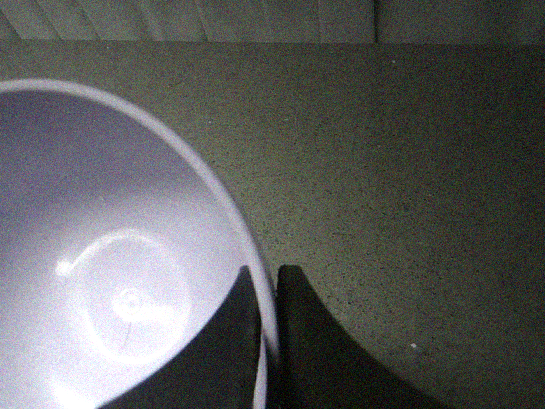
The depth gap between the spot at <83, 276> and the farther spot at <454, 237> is 28 cm.
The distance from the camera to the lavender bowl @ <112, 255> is 17 cm.
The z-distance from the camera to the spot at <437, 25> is 66 cm.
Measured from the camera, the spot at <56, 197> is 16 cm away.
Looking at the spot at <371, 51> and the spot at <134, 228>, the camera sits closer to the spot at <134, 228>.
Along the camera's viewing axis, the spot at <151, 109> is 73 cm out.
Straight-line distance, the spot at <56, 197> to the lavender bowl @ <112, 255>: 3 cm.
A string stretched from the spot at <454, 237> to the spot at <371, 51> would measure 38 cm.
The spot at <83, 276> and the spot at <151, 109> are 60 cm apart.
